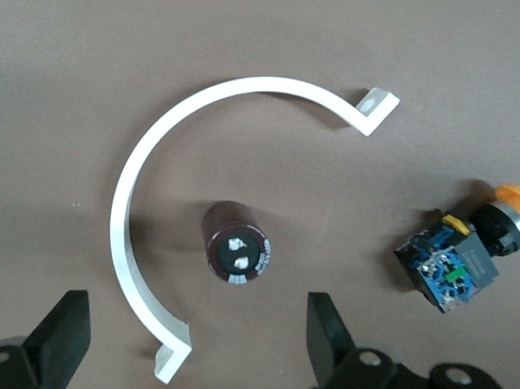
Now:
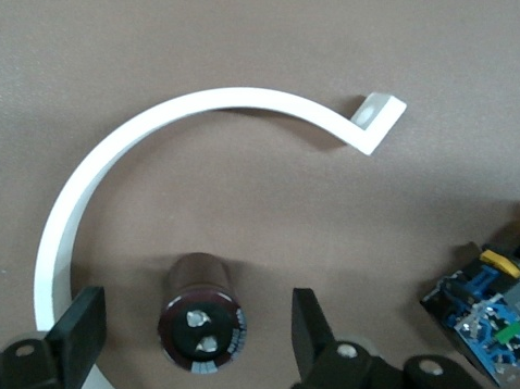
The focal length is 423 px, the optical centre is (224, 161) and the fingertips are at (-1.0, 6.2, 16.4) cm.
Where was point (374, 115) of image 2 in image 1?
[375, 106]
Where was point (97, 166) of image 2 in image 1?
[161, 132]
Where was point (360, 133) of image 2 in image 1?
[363, 118]
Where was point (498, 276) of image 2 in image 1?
[453, 234]
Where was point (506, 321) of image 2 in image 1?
[454, 265]
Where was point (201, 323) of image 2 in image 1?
[238, 248]
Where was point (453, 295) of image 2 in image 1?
[419, 246]
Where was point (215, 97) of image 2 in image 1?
[255, 83]
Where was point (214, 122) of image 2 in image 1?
[250, 101]
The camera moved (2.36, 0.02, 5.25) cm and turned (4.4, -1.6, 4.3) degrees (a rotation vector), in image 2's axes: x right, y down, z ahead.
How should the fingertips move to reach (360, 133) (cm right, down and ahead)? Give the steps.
Same point in image 1: (363, 118)
Lens distortion: small
With the camera's turn undone = (363, 118) rotated by (-4.4, 1.6, -4.3) degrees = (373, 140)
Disparity in x = 373 - 360 = 13 px
Pixels from centre = 373 - 224 = 149 px
Depth = (focal length · move right - pixels from centre · move ahead) / disparity = (423 · 2.36 - 149 · 5.25) / 13 = (998.28 - 782.25) / 13 = 216.03 / 13 = 16.6 cm
Right of the camera = (x - centre x) · depth / focal length = (360 - 224) · 16.6 / 423 = 5.3 cm
Down from the camera = (y - centre y) · depth / focal length = (133 - 161) · 16.6 / 423 = -1.1 cm
From the fingertips = (right, down, depth) - fingertips = (5.3, -1.1, 16.6) - (-1.0, 6.2, 16.4) = (6.3, -7.3, 0.2) cm
Would closing now pinch that exact spot? no
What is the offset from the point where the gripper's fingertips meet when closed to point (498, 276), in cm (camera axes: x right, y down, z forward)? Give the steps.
Same point in image 1: (453, 234)
Lens distortion: small
With the camera's turn undone = (453, 234) rotated by (-4.4, 1.6, -4.3) degrees = (478, 251)
Disparity in y = 251 - 276 = -25 px
Pixels from centre = 251 - 161 = 90 px
Depth = (focal length · move down - pixels from centre · move ahead) / disparity = (423 · 0.02 - 90 · 5.25) / (-25) = (8.46 - 472.5) / (-25) = -464.04 / (-25) = 18.6 cm
Right of the camera ≈ 12.2 cm
Down from the camera ≈ 5.1 cm
From the fingertips = (right, down, depth) - fingertips = (12.2, 5.1, 18.6) - (-1.0, 6.2, 16.4) = (13.2, -1.1, 2.2) cm
Would closing now pinch that exact spot? no
